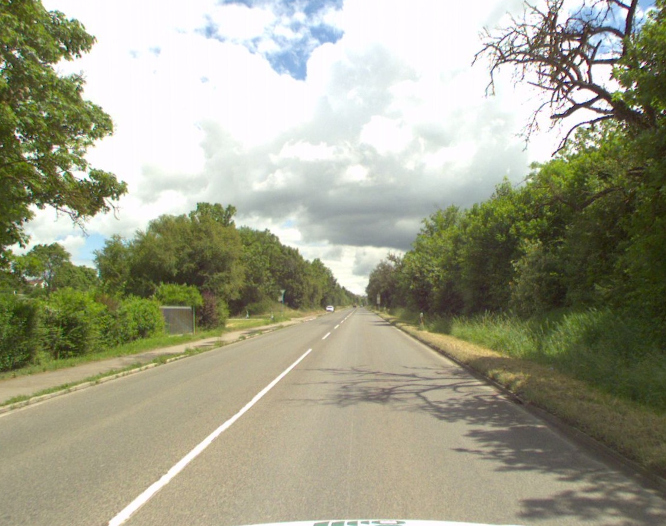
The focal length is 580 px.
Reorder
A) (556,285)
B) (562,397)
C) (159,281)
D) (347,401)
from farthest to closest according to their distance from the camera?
(159,281)
(556,285)
(347,401)
(562,397)

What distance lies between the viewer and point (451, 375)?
12107 millimetres

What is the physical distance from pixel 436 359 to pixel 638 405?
7.87 meters

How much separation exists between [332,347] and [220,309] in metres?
18.6

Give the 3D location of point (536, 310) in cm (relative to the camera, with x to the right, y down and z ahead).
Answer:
(828, 193, 2308)

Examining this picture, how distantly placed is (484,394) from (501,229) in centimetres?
1988

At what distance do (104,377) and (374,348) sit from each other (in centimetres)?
923

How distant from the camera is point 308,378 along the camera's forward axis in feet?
39.4

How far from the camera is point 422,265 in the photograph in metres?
42.7

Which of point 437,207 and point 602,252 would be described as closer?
point 602,252

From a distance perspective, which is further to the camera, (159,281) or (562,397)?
(159,281)

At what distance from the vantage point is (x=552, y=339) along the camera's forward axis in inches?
652

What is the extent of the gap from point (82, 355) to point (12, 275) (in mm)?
11140

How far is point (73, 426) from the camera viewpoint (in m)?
8.07

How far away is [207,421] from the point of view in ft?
25.6

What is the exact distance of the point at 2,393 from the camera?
1149 centimetres

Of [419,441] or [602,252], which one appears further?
[602,252]

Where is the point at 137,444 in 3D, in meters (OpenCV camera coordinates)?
(-2.28, 2.11, 6.71)

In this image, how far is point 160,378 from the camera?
44.5ft

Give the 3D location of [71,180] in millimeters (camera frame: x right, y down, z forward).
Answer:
(-8048, -2451, 18311)

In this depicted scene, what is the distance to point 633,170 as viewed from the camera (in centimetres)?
1085

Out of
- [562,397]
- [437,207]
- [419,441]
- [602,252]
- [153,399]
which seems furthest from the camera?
[437,207]

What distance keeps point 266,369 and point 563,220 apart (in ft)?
59.4
